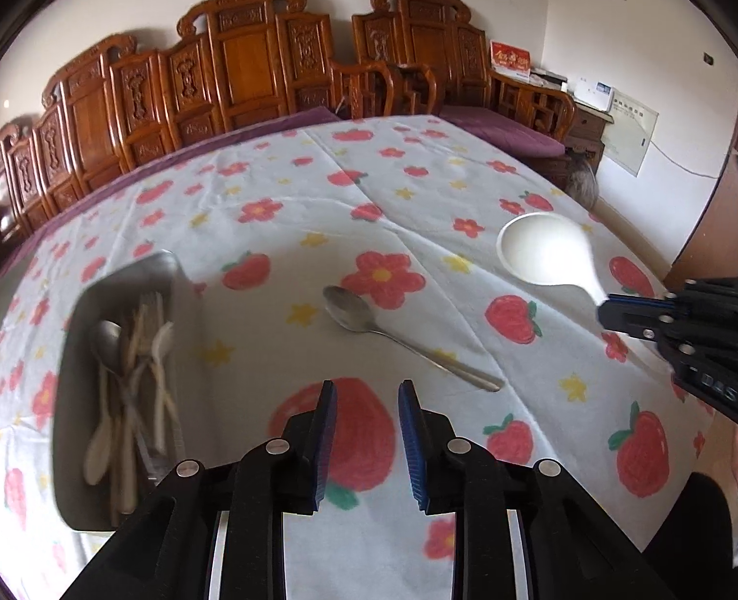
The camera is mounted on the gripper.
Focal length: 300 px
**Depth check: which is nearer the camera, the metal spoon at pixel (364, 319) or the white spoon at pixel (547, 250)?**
The white spoon

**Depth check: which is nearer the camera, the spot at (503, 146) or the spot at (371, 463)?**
The spot at (371, 463)

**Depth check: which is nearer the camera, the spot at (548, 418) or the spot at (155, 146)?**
The spot at (548, 418)

